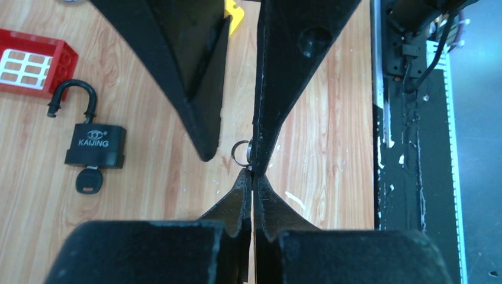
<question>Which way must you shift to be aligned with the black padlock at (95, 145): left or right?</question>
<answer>left</answer>
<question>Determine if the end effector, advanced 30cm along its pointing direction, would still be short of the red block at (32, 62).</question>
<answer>no</answer>
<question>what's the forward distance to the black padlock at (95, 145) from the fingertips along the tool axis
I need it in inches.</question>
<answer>3.7</answer>
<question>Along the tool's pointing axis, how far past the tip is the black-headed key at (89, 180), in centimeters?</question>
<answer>6.3</answer>
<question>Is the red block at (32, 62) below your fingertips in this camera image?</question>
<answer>no</answer>
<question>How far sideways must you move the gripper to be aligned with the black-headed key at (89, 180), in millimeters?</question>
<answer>left 182</answer>
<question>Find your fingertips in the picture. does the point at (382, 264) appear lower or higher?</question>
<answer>lower</answer>
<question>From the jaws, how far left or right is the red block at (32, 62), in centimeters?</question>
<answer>left 27.0</answer>
